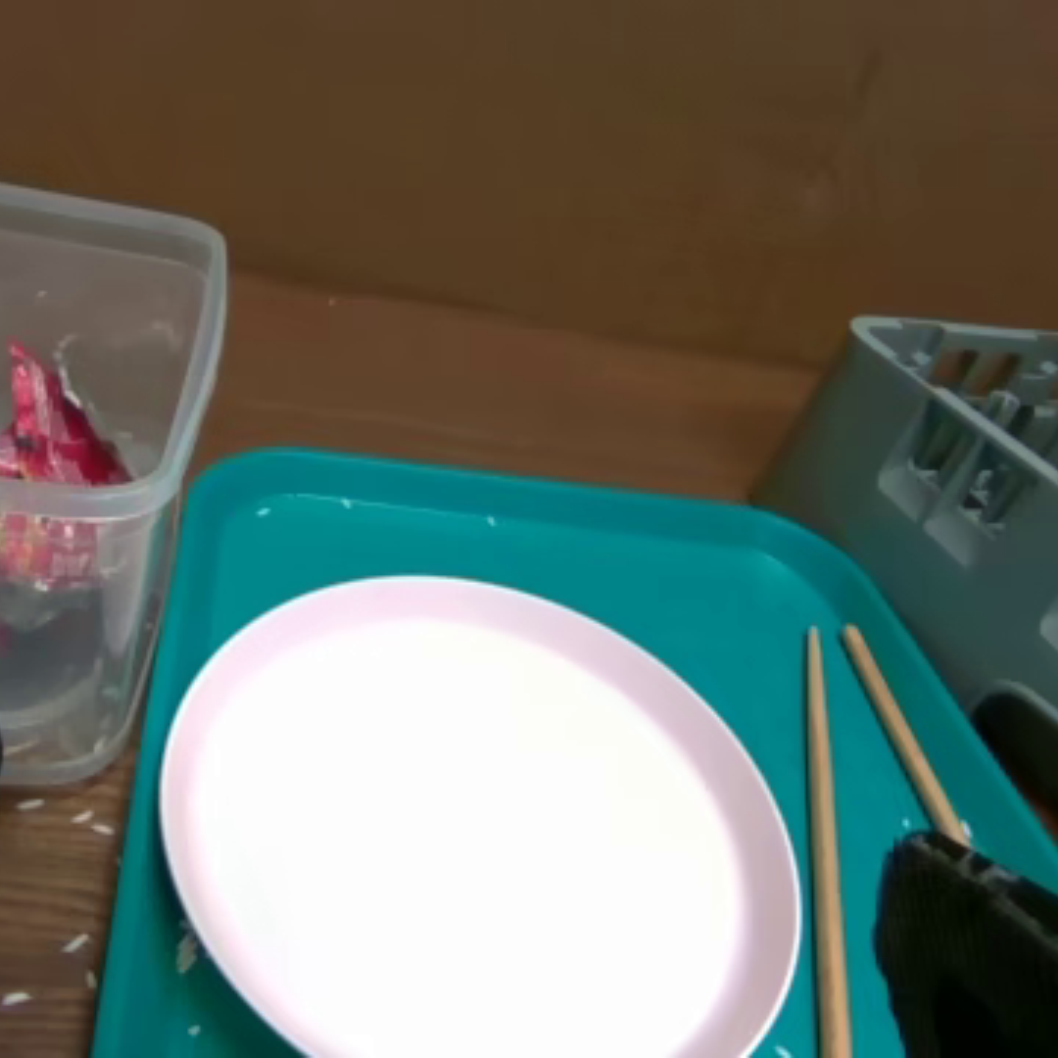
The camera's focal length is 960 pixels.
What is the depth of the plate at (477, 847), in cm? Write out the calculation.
Real size ≈ 18.4 cm
Edge pixels: (163, 817), (780, 817)
Apparent size = 780 − 163 = 617 px
Distance = focal length × real size ÷ apparent size = 960 × 18.4 ÷ 617 = 28.6 cm
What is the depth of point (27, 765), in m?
0.27
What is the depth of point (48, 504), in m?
0.22
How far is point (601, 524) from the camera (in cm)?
44.2
